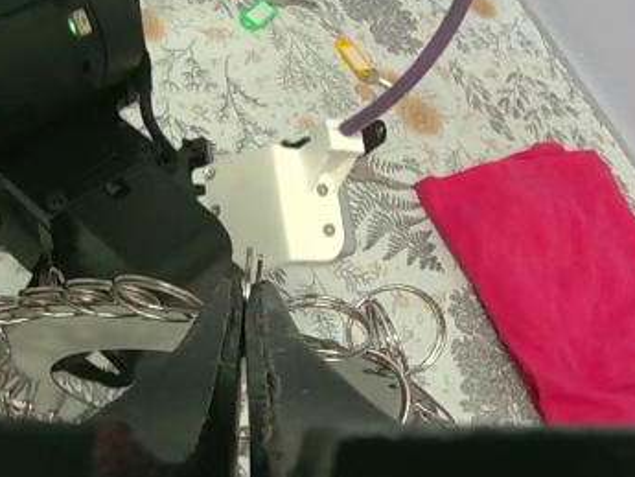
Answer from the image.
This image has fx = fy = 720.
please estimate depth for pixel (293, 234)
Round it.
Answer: 33 centimeters.
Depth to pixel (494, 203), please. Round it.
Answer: 63 centimeters.
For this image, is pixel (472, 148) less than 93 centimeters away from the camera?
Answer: Yes.
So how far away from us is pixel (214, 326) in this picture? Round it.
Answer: 11 centimeters.
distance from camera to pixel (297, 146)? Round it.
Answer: 35 centimeters.
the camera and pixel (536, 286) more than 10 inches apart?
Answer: Yes.
